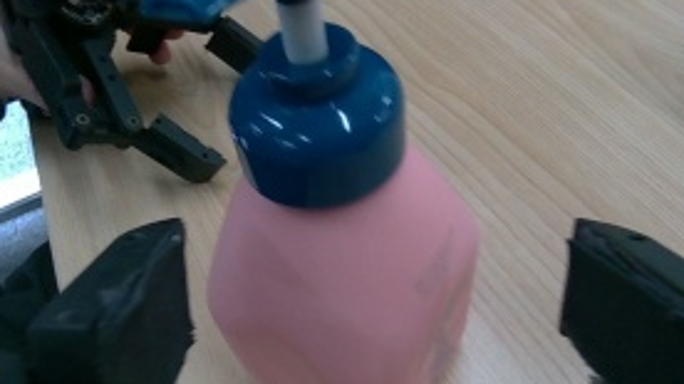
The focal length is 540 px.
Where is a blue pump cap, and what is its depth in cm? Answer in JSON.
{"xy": [315, 112], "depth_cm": 10.3}
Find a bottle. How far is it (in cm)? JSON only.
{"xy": [343, 276], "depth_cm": 12.3}
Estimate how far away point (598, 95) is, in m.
0.287
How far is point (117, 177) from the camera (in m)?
0.295
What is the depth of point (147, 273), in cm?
7.8
